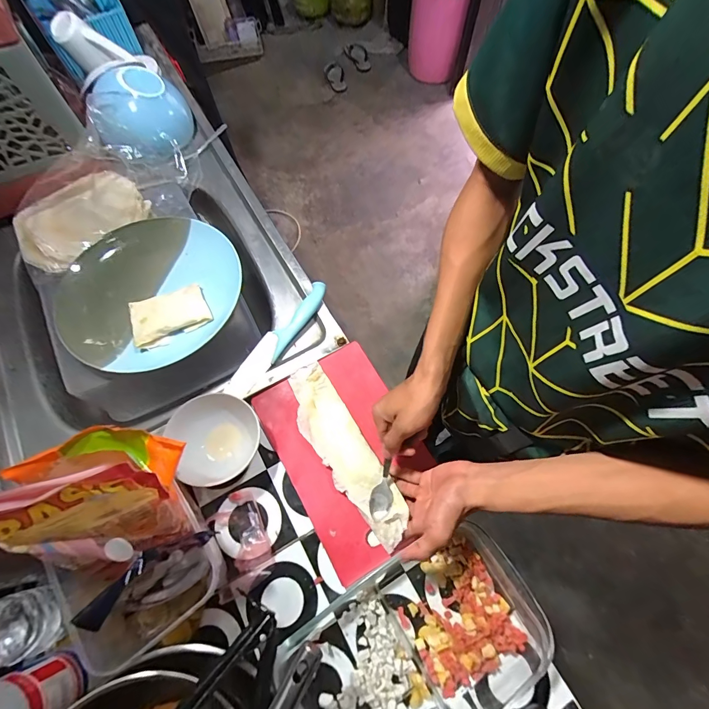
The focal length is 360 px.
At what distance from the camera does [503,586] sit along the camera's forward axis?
1.434ft

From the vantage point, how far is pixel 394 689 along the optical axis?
1.307ft

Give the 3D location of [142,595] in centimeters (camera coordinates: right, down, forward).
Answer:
(-23.8, 27.1, 40.1)

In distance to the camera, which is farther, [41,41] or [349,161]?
[349,161]

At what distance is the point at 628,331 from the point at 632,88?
0.14 m

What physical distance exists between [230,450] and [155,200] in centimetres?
45.2

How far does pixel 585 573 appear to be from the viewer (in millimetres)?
1135

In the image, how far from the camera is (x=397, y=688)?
1.310ft

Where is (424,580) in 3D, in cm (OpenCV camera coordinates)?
(8.7, 28.1, 44.4)

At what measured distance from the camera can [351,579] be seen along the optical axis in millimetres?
445

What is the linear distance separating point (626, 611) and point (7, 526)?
4.982 feet

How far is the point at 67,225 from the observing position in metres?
0.55

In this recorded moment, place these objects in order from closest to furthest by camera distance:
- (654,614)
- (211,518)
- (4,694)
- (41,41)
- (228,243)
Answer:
(4,694)
(211,518)
(228,243)
(41,41)
(654,614)

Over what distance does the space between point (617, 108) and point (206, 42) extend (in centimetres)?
250.4

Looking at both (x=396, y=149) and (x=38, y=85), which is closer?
(x=38, y=85)

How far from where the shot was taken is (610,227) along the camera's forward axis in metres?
0.24

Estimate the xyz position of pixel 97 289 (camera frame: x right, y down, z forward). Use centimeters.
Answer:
(-38.6, -9.7, 53.6)

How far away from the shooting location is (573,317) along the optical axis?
0.945ft

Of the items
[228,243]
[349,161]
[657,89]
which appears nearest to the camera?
[657,89]

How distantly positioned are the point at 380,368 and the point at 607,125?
1.19 m

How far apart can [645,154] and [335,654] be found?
0.54 metres

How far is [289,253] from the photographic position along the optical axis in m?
0.62

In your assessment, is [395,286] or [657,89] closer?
[657,89]
